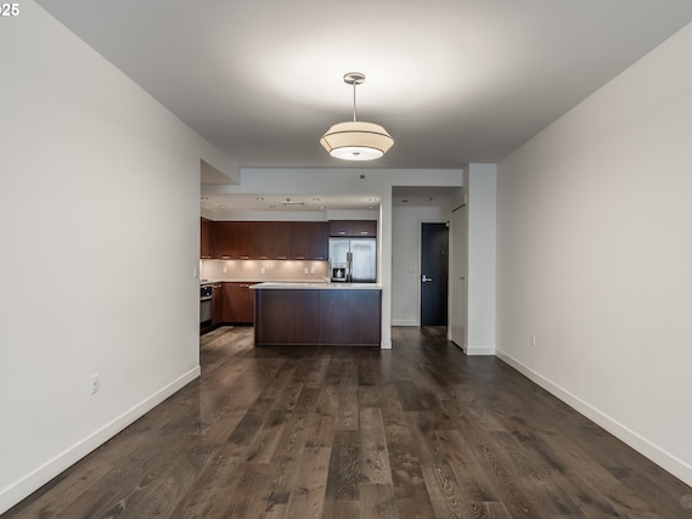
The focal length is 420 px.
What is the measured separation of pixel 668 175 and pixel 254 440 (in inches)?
126

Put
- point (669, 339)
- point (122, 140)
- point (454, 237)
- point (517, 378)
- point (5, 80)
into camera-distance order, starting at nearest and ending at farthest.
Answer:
point (5, 80) → point (669, 339) → point (122, 140) → point (517, 378) → point (454, 237)

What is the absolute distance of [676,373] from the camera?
249 cm

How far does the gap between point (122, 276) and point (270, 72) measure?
6.05 feet

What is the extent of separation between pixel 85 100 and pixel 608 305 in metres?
3.91

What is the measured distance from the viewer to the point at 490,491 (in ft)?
7.54

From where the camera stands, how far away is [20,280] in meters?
2.22

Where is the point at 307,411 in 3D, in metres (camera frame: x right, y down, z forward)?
(-0.32, 1.27, 3.54)

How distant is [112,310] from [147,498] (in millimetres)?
1331

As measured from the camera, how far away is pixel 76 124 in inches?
104

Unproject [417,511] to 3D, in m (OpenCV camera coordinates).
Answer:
(0.36, 1.26, 2.11)

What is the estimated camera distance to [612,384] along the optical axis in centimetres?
311

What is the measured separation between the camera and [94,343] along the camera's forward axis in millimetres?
2810

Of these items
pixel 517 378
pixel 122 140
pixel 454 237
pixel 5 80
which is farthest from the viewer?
pixel 454 237

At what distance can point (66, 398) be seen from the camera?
8.34 feet

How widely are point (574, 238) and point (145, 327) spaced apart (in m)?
3.73

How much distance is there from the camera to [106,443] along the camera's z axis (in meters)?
2.91

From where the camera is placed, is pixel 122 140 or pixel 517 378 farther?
pixel 517 378

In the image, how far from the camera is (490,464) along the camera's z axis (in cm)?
261

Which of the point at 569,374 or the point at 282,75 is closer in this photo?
the point at 282,75

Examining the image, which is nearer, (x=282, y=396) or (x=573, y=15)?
(x=573, y=15)

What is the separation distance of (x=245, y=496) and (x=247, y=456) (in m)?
0.47

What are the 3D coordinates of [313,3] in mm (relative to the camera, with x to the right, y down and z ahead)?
(-174, -1370, 2266)
